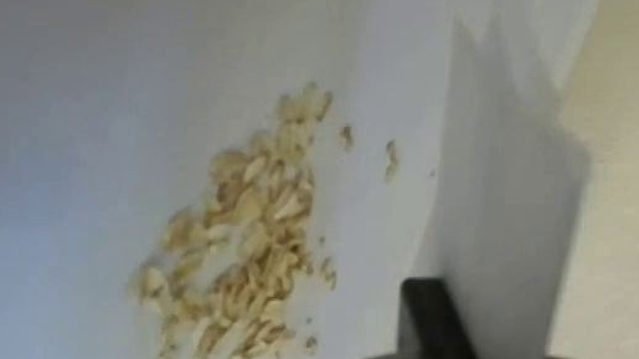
depth from camera for point (x=26, y=250)
I need it in mm. Answer: 139 mm, roughly.
depth from camera for point (x=61, y=59)
I need it in mm. Answer: 132 mm, roughly.
depth from camera for point (x=241, y=9)
I need it in mm. Answer: 169 mm, roughly.
depth from camera for point (x=195, y=244)
I need it in mm. Answer: 183 mm, roughly.
